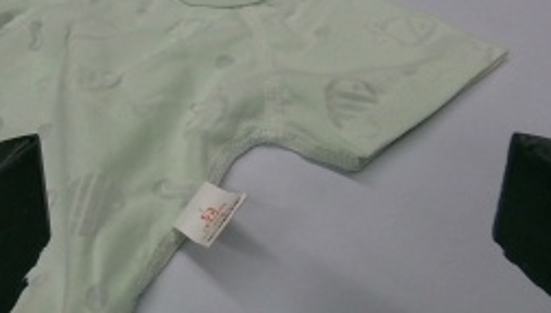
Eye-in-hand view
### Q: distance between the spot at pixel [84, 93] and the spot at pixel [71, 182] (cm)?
4.2 cm

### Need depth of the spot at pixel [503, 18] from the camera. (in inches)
8.5 in

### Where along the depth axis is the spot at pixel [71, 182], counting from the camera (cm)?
16.2 cm

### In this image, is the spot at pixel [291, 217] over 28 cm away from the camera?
no

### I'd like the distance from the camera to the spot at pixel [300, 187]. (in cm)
17.2 cm

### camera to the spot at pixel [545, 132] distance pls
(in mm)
178 mm

